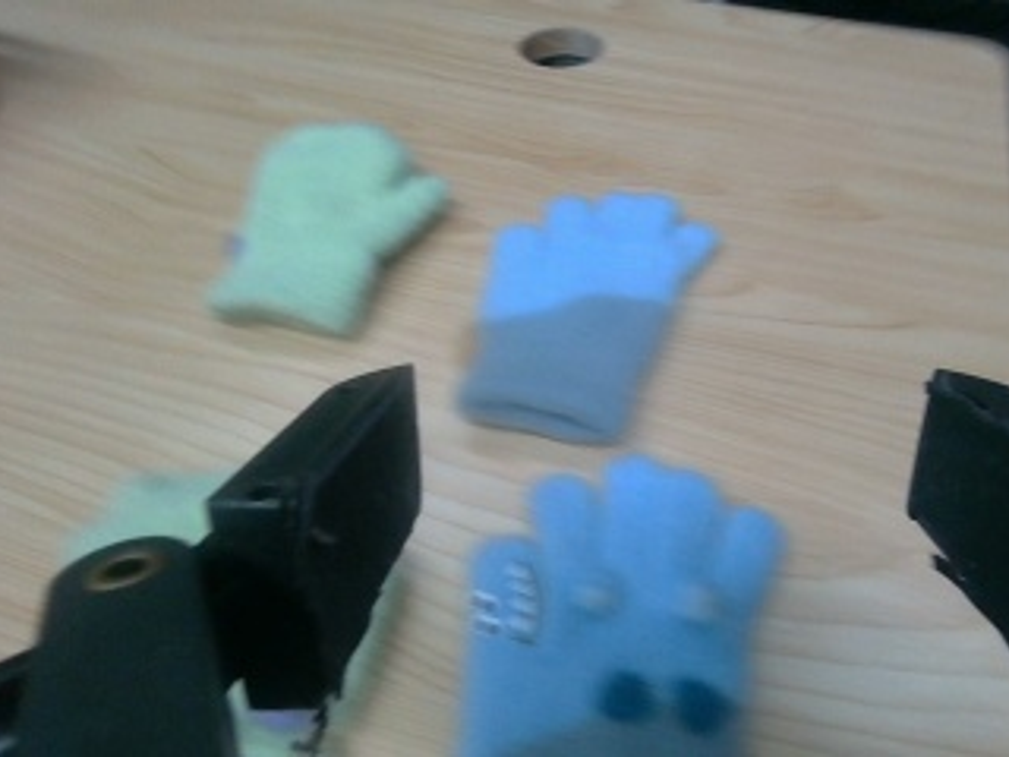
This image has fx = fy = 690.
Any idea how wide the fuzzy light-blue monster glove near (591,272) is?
Approximately 7.3 cm.

